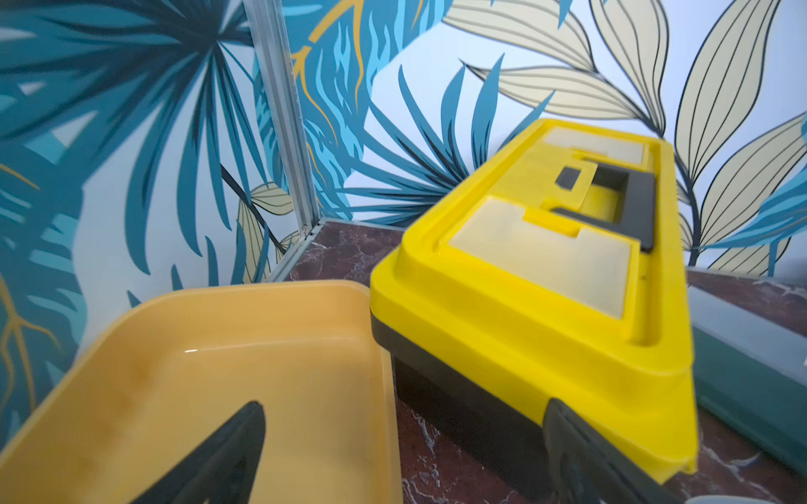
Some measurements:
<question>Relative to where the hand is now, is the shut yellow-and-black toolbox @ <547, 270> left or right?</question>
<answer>Right, I think.</answer>
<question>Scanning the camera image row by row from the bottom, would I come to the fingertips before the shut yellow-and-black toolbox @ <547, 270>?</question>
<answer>Yep.</answer>
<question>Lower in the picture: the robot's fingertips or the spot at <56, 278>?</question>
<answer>In the picture, the robot's fingertips appear lower than the spot at <56, 278>.</answer>
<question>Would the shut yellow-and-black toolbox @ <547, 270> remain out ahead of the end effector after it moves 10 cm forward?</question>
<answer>nope</answer>
